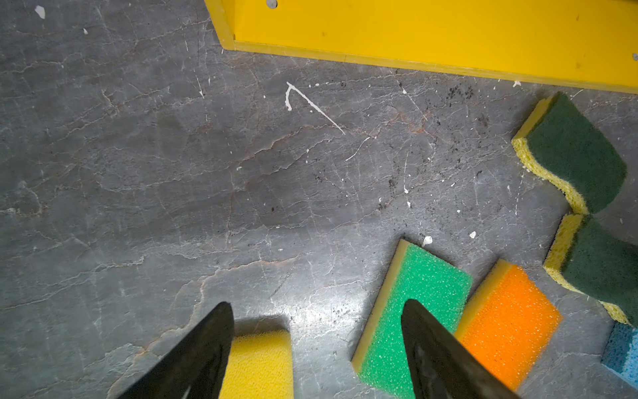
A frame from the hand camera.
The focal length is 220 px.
Which way, left or right in the image, would the yellow sponge located at (258,366) be shoved if the green sponge located at (425,283) were pushed straight into it?
Answer:
Left
If you spun the picture half a turn, which of the green sponge located at (425,283) or the yellow sponge located at (258,366) would sit lower in the frame?
Answer:
The green sponge
If the yellow sponge located at (258,366) is pushed straight away from the green sponge located at (425,283), which way does the yellow sponge located at (258,366) slide in the image, left or right?
Answer:
Left
Scanning the photo from top to bottom, do you reach the green sponge located at (425,283) before the yellow sponge located at (258,366)?
Answer:
Yes
